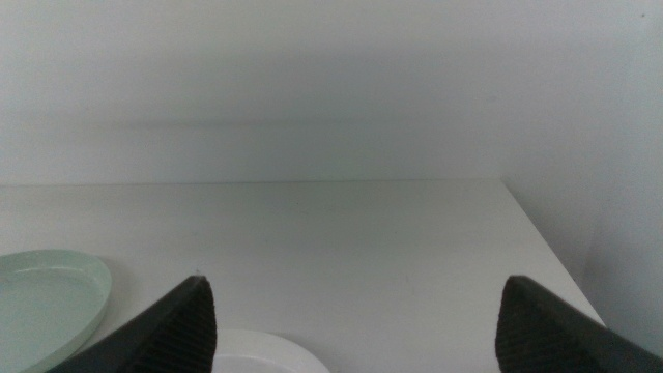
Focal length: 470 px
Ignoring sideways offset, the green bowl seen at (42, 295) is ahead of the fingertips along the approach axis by 10.5 inches.
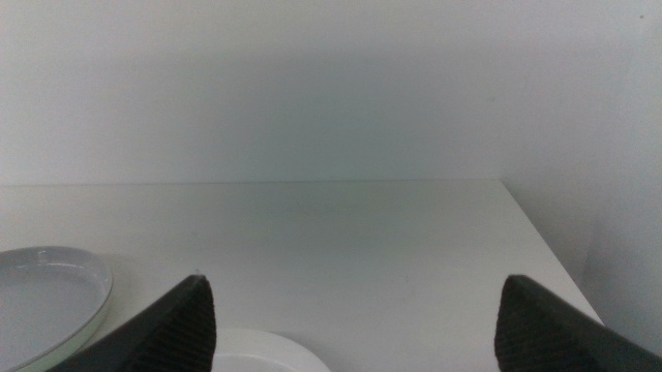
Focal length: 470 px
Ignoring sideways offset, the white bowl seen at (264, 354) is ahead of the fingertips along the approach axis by 7.6 inches.
